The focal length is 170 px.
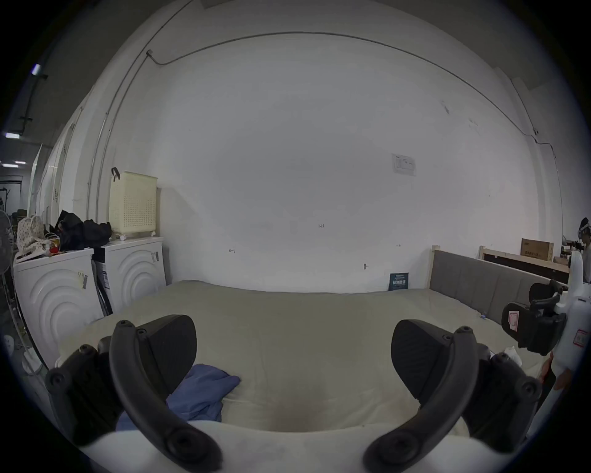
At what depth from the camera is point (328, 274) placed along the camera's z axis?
1202 millimetres

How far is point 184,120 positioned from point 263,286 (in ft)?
5.315

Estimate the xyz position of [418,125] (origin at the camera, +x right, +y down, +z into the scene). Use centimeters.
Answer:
(109.6, -100.1, 109.3)

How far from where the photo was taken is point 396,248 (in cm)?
118.1

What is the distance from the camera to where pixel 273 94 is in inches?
43.41

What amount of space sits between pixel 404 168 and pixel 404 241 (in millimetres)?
573

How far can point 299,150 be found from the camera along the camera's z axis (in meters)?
1.146

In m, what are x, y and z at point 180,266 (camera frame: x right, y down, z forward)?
(-0.963, 0.240, 1.240)

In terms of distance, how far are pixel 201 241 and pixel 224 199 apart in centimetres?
37.4

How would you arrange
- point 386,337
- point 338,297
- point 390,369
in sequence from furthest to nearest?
point 338,297 → point 386,337 → point 390,369

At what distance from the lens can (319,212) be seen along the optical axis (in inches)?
46.36

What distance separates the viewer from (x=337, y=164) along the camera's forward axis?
1148 mm

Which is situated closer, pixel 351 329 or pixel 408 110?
pixel 351 329

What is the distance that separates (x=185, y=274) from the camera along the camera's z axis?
4.074 ft

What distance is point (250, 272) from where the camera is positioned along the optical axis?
3.992 feet

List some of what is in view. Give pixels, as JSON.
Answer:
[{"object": "cream basket", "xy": [132, 204]}, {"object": "crumpled blue short-sleeved shirt", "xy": [204, 396]}]

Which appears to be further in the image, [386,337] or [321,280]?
[321,280]

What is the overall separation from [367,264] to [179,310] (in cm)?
123.6
